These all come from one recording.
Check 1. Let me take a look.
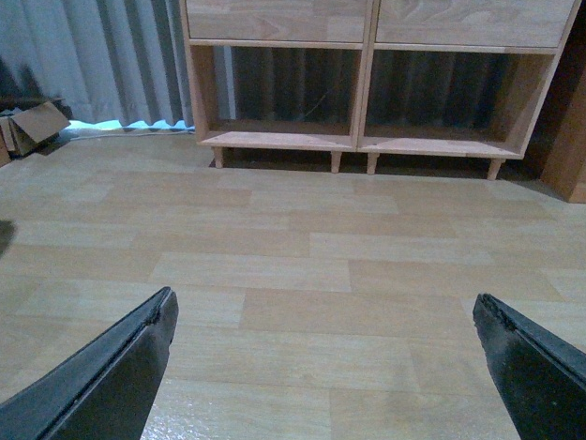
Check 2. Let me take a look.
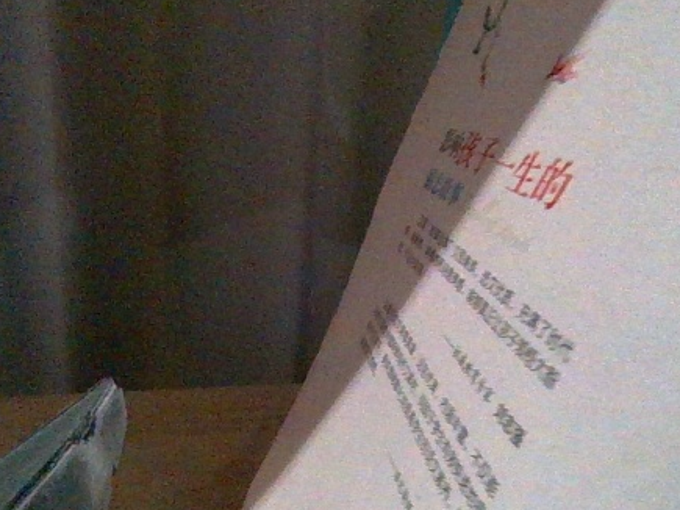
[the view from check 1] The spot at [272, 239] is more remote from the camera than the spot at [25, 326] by 28.1 centimeters.
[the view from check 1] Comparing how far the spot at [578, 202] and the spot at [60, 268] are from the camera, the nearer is the spot at [60, 268].
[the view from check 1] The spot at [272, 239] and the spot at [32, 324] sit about 57.0 centimeters from each other.
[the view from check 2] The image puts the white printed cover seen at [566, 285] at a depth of 8.5 centimeters.
